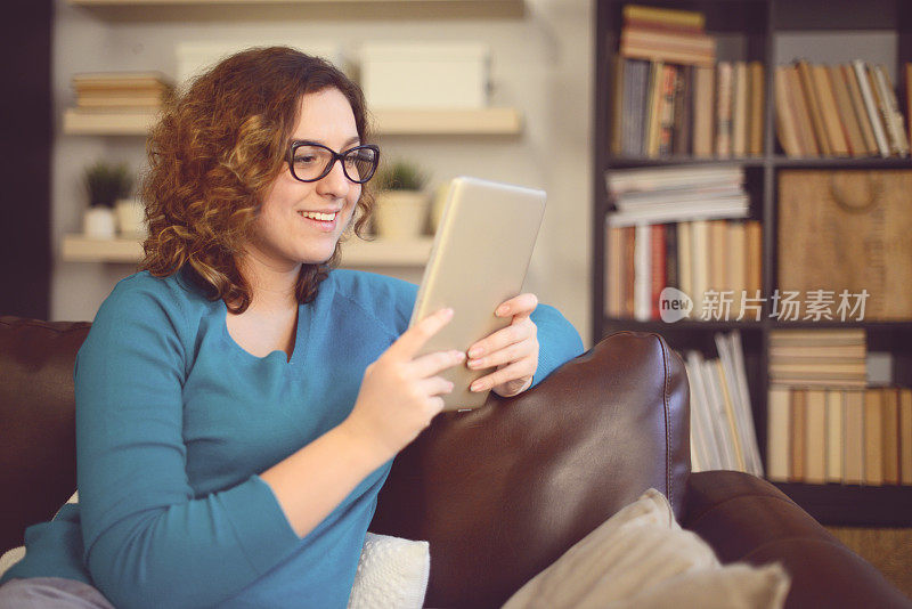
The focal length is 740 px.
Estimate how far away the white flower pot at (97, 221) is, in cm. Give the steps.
Edges: (82, 223), (116, 223)
True size: about 11.0 cm
Apparent size = 116 - 82 = 34 px
Depth = focal length * true size / apparent size = 740 * 11.0 / 34 = 239.4 cm
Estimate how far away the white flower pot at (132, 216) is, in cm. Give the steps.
Edges: (130, 199), (130, 238)
True size: about 12.8 cm
Apparent size = 238 - 199 = 39 px
Depth = focal length * true size / apparent size = 740 * 12.8 / 39 = 242.9 cm
